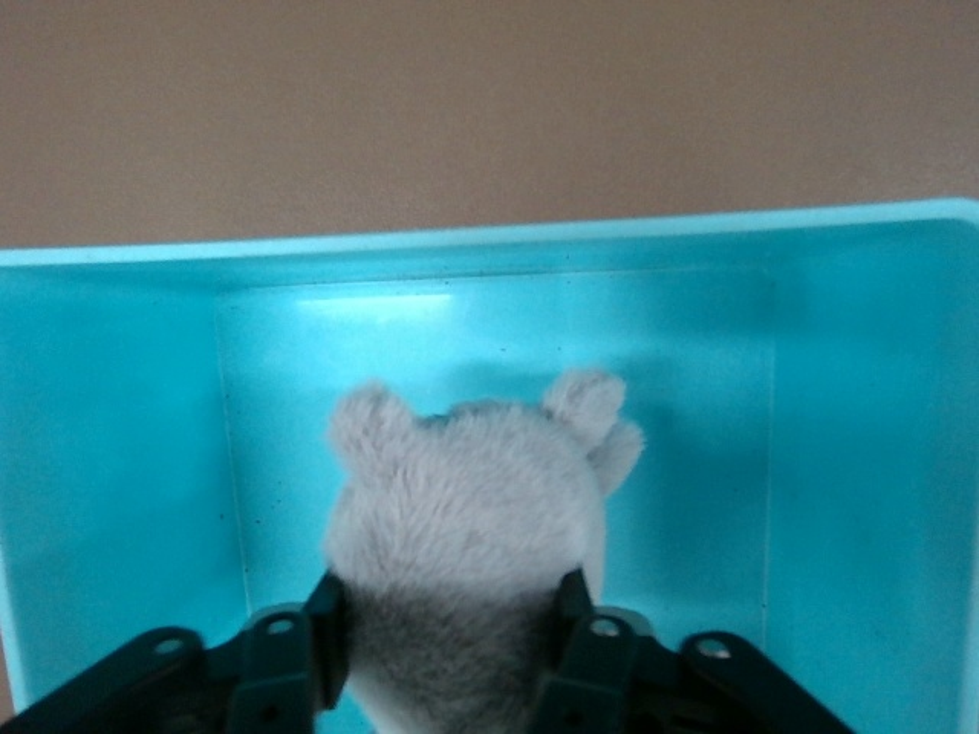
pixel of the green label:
Not in this picture
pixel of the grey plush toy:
(467, 528)
